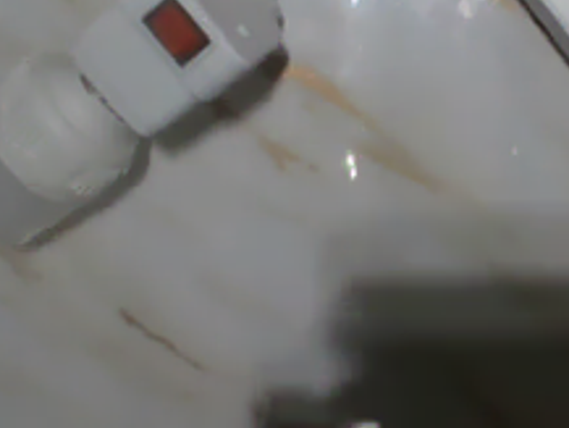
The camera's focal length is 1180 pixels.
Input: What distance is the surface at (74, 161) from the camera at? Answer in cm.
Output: 37.4
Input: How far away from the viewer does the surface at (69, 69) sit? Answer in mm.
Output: 372
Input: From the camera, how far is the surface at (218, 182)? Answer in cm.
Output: 42.7
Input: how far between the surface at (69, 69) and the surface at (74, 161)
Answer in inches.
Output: 1.1
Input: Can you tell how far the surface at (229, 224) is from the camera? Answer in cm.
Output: 42.9
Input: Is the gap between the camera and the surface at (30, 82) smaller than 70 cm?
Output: Yes
